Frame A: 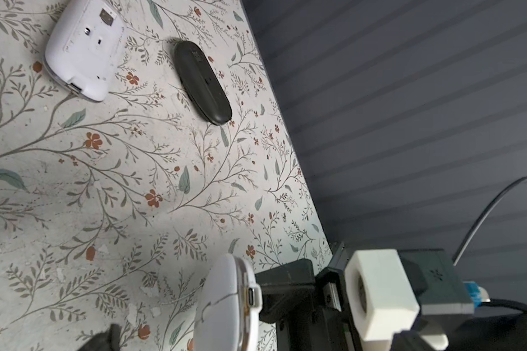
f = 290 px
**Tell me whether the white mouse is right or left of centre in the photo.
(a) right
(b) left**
b

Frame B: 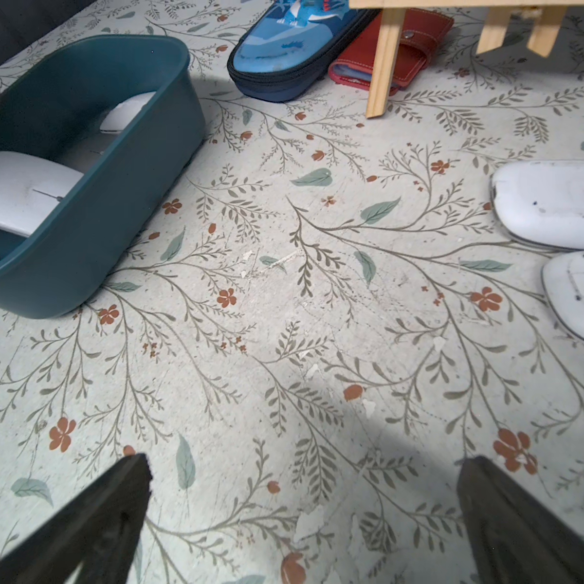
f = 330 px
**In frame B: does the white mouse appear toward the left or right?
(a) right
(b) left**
b

